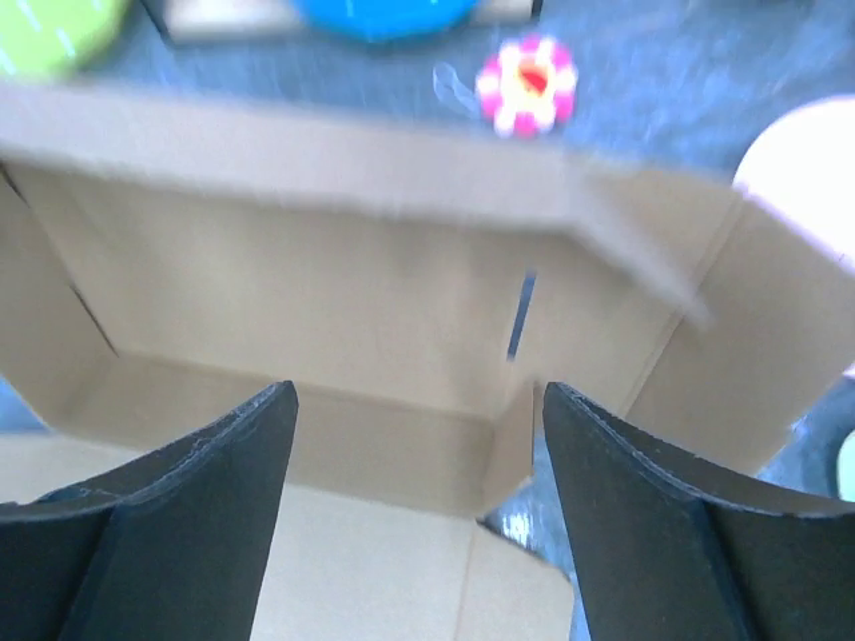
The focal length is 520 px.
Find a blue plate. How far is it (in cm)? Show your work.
Location: (372, 20)
Edge pixels: (309, 21), (457, 21)
Size in pixels = 457 - 309 = 148 px
True size: about 11.0 cm
Depth = focal length * true size / size in pixels = 520 * 11.0 / 148 = 38.6 cm
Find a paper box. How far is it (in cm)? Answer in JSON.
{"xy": [201, 250], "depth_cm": 25.8}
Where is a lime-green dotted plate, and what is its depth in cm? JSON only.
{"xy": [48, 36], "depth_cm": 40.9}
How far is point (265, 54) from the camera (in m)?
0.408
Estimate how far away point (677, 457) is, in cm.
9.0
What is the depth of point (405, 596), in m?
0.290
